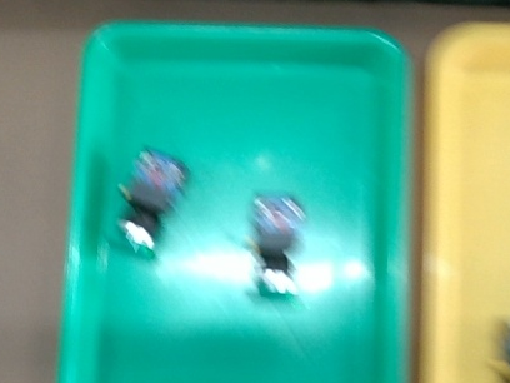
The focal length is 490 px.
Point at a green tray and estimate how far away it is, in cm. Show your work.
Location: (191, 372)
Edges: (67, 245), (407, 255)
Size in the image = √((407 − 67)² + (255 − 245)²) = 340 px
Real size ≈ 25.3 cm
Depth = focal length × real size ÷ size in the image = 490 × 25.3 ÷ 340 = 36.5 cm
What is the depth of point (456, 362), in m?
0.368
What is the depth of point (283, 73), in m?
0.394
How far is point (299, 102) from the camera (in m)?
0.392
